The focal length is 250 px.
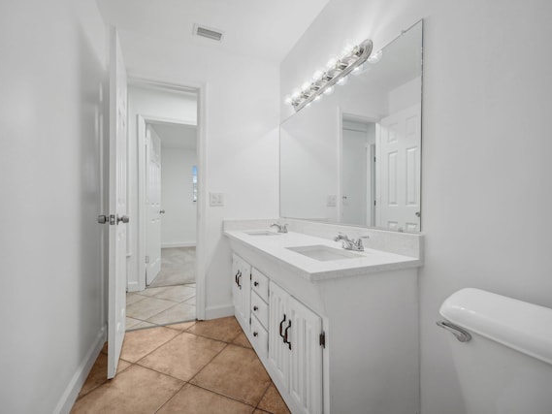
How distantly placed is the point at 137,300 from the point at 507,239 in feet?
9.54

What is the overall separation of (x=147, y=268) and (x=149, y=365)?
1629mm

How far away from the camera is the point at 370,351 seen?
3.24 feet

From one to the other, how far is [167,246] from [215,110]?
4346 millimetres

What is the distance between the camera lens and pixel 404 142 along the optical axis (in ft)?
3.96

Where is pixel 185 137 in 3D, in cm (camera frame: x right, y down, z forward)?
(-174, -134, 484)

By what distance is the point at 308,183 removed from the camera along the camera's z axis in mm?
2016

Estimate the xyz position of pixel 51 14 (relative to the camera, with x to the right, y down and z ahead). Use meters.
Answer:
(-0.94, -0.81, 1.05)

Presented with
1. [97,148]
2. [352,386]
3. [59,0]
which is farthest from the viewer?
[97,148]

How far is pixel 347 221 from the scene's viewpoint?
159 centimetres

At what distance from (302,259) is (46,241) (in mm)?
1043

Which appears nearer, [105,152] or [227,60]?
[105,152]

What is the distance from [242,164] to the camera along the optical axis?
2.30 meters

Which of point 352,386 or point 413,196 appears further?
point 413,196

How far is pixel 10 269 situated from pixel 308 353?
1.06m

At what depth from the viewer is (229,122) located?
2.25 meters

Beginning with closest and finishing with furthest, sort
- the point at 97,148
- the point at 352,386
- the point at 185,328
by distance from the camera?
the point at 352,386 < the point at 97,148 < the point at 185,328

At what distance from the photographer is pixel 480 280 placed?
89 centimetres

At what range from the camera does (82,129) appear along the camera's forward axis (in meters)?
1.41

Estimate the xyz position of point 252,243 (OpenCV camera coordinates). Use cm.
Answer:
(-14, 22, 150)

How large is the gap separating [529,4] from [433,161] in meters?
0.52

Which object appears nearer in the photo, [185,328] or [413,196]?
[413,196]

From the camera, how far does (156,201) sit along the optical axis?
11.4 ft
